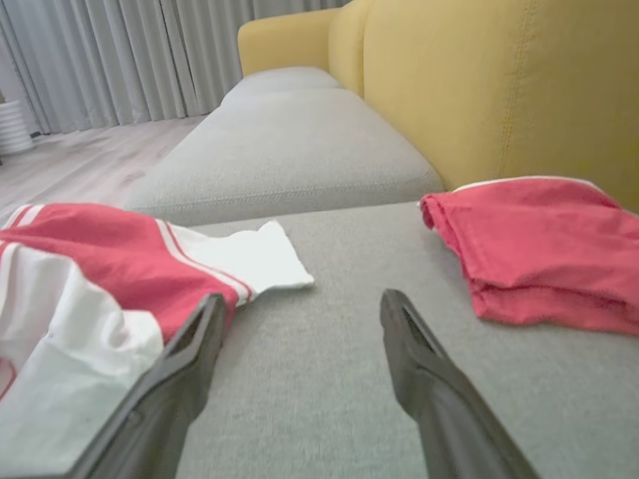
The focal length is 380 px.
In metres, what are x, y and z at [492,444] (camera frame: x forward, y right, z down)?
(0.062, 0.029, 0.034)

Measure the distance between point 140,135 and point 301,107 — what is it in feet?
7.59

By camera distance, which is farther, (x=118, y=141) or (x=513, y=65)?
(x=118, y=141)

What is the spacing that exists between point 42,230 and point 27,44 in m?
4.10

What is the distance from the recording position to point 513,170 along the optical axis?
56.3 cm

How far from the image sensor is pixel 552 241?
25.8 centimetres

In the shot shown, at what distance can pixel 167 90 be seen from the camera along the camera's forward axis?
3.45 meters

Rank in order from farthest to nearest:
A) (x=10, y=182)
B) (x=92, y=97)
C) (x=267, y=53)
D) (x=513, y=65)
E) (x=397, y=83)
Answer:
1. (x=92, y=97)
2. (x=267, y=53)
3. (x=10, y=182)
4. (x=397, y=83)
5. (x=513, y=65)

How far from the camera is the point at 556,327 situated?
235mm

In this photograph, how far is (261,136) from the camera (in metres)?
0.82

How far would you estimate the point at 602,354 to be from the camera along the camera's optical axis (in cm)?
21.5

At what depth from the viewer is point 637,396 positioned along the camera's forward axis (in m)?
0.19

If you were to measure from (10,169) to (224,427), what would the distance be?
303.2cm

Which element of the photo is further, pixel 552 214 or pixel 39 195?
pixel 39 195

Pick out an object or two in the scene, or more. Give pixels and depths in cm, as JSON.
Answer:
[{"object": "garment", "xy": [33, 311], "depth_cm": 17.0}]

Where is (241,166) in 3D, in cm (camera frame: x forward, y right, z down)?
(67.7, -13.6, -12.7)

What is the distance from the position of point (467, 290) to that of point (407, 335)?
202 mm

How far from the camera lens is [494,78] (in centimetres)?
54.4
